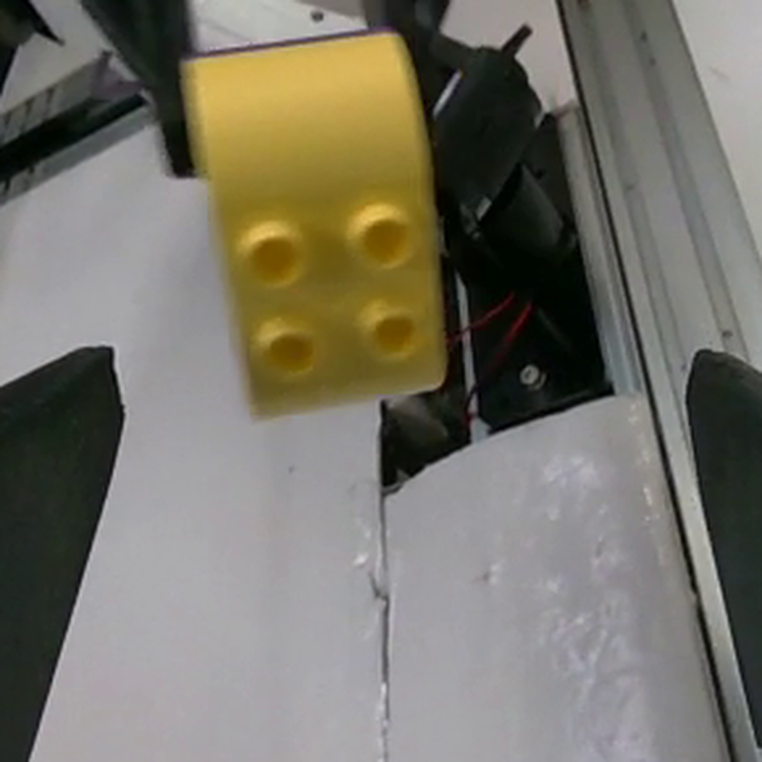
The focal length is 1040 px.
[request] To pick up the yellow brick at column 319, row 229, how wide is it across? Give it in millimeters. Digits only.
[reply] 31
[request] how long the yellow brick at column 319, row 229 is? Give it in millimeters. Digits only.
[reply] 54
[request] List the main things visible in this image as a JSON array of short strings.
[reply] ["yellow toy brick", "dark gripper fingers", "white panels", "metal rail", "red wires", "black mechanical parts"]
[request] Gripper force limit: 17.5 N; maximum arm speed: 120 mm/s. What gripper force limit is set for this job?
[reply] The gripper force limit is 17.5 N.
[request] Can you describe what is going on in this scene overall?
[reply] A yellow toy brick with four round studs is held up above a white surface, with dark gripper fingers at the left and right edges. Behind it, an opening in the surface shows black parts and thin red wires. A metal rail runs along the right side.
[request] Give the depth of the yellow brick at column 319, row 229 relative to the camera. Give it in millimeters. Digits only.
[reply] 147
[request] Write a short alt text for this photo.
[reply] A yellow studded toy brick seen from between two dark gripper fingers, above a white work surface.
